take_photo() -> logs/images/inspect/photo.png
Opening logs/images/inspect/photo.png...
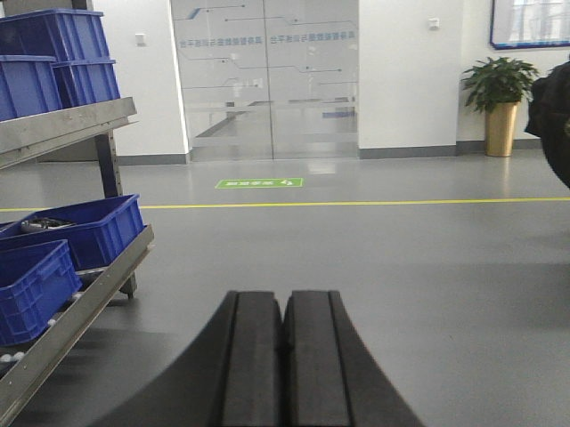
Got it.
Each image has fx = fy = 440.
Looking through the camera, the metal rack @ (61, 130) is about 121 cm away.
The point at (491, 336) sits 160 cm from the camera.
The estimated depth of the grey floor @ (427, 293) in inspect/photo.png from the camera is 191 cm.
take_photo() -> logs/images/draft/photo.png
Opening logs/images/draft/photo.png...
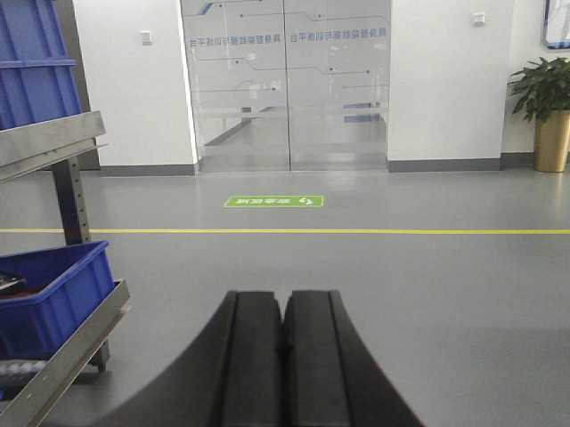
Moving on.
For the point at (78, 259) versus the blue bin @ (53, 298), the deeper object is the point at (78, 259).
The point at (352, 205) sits 309 cm from the camera.
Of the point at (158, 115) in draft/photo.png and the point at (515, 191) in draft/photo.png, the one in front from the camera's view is the point at (515, 191) in draft/photo.png.
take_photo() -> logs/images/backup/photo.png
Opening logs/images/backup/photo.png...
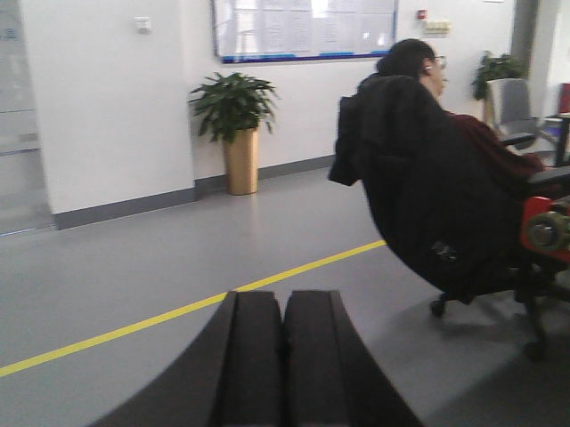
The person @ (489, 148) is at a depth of 148 cm.
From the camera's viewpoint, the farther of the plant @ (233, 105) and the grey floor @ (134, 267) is the plant.
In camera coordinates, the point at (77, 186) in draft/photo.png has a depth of 141 cm.
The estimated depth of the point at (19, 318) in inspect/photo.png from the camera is 110 cm.
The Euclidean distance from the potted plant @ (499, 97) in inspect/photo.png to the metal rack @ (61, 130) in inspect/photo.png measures 383 cm.
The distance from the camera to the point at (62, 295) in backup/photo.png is 204 cm.
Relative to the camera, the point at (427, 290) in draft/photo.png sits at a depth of 193 cm.
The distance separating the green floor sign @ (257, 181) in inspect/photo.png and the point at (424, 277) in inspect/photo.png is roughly 199 cm.
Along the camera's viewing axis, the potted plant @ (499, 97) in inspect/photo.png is 396 cm out.
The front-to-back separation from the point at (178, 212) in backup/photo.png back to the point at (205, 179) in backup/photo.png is 49 cm.
